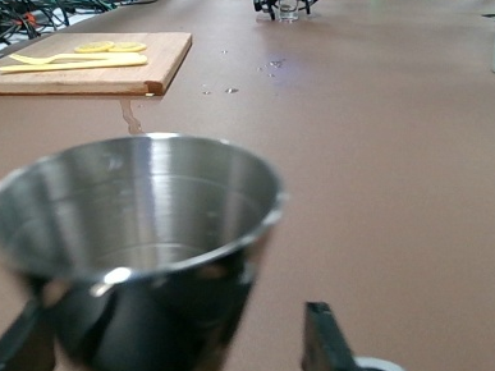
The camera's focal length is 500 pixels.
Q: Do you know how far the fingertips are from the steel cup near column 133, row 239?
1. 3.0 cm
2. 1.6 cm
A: 1. 3.0 cm
